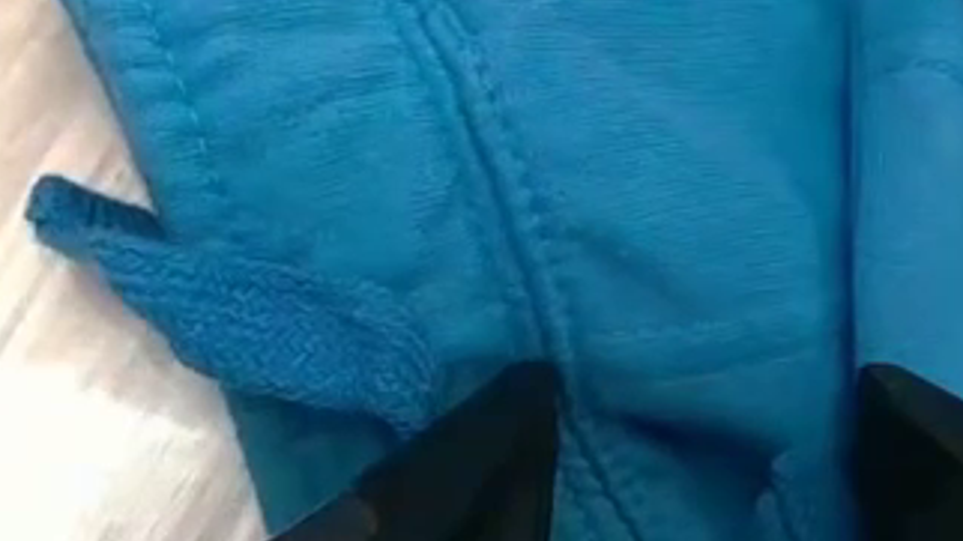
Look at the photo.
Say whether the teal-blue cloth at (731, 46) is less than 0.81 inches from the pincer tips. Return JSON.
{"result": false}
